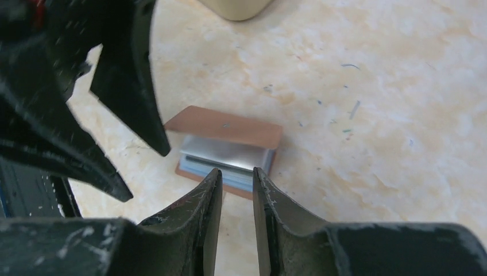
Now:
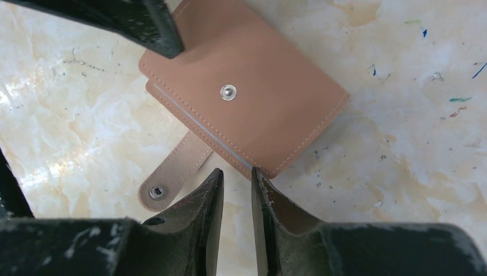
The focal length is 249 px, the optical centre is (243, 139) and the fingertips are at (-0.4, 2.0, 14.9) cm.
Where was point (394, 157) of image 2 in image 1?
[325, 167]
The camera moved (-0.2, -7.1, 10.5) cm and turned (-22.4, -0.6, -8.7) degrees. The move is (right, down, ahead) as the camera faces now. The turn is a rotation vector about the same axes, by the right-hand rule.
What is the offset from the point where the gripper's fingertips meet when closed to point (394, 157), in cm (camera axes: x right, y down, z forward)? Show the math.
In image 1: (325, 167)
Lens distortion: small
With the camera's turn undone = (325, 167) rotated by (22.4, 0.6, 8.7) degrees = (332, 81)
Shift in y = 81 - 157 = -76 px
Pixels from centre = 81 - 139 = -58 px
Depth = (focal length · move down - pixels from centre · move ahead) / shift = (249 · (-7.1) - (-58) · 10.5) / (-76) = (-1767.9 - (-609)) / (-76) = -1158.9 / (-76) = 15.2 cm
Right of the camera = (x - centre x) · depth / focal length = (394 - 243) · 15.2 / 249 = 9.2 cm
Down from the camera = (y - centre y) · depth / focal length = (157 - 139) · 15.2 / 249 = 1.1 cm
Offset = (right, down, depth) - fingertips = (9.2, 1.1, 15.2) - (-0.4, 2.0, 14.9) = (9.6, -0.9, 0.3) cm
Between the fingers? no
